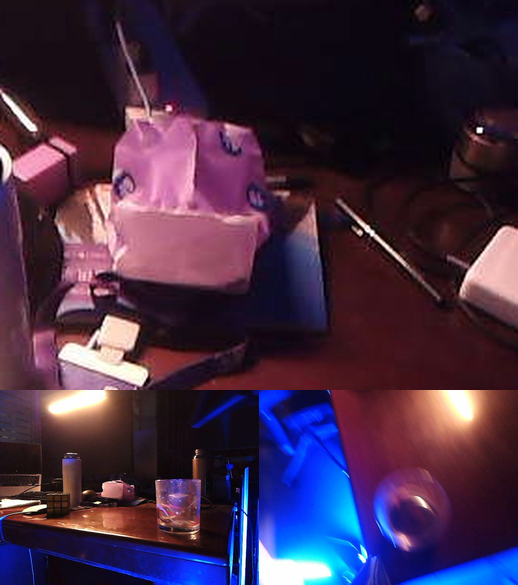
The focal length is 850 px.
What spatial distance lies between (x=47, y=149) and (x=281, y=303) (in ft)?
0.751

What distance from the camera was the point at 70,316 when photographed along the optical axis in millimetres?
588

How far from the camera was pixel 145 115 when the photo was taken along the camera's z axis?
0.748 metres

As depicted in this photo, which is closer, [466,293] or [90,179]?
[466,293]

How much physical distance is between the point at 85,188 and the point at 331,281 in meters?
0.217

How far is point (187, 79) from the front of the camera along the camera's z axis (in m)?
0.788

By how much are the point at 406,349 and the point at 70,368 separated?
0.235 meters

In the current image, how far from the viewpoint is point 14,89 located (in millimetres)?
808

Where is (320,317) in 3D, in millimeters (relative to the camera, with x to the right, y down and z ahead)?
(45, 89, 614)

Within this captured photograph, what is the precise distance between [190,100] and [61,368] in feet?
1.024

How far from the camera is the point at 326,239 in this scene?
2.271ft

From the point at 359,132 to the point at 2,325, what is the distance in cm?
41.5

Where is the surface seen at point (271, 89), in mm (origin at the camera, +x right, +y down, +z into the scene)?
(13, -101, 821)

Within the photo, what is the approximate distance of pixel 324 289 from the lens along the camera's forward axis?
0.644 m

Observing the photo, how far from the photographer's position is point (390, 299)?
0.643 meters

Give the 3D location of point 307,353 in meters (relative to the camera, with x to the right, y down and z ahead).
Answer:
(0.034, 0.112, 0.592)

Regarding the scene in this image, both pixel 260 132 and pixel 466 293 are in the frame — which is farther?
pixel 260 132

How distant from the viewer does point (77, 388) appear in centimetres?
54.1

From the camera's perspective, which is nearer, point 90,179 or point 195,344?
point 195,344

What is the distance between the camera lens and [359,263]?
672 millimetres

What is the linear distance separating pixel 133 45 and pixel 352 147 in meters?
0.214
